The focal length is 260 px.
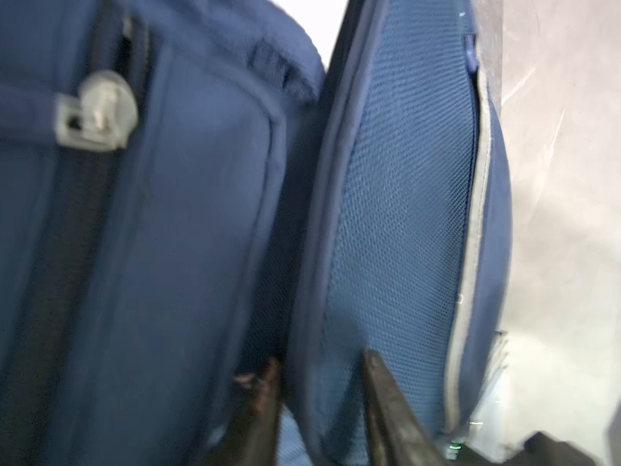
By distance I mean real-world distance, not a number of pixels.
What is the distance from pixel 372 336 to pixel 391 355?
0.056ft

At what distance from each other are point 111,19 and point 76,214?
4.4cm

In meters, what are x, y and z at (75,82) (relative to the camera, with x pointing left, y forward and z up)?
(0.055, 0.062, 0.033)

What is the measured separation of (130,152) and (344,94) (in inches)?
2.36

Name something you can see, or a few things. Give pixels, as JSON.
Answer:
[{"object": "blue mesh panel", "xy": [403, 202]}]

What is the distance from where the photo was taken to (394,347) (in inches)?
4.24

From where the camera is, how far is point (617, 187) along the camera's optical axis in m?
0.410

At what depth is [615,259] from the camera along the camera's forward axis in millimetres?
428

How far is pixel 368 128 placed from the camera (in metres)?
0.084

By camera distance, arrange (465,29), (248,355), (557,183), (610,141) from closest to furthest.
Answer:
1. (248,355)
2. (465,29)
3. (610,141)
4. (557,183)

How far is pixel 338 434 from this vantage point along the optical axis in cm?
8.5

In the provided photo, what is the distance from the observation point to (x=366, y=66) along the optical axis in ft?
0.258

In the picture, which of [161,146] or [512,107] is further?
[512,107]

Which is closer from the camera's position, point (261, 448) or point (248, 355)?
point (261, 448)

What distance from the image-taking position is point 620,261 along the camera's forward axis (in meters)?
0.425

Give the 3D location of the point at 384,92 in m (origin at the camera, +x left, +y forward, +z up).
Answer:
(-0.026, 0.088, 0.046)

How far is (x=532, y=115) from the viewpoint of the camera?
18.60 inches

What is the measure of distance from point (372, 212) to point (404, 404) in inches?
2.15
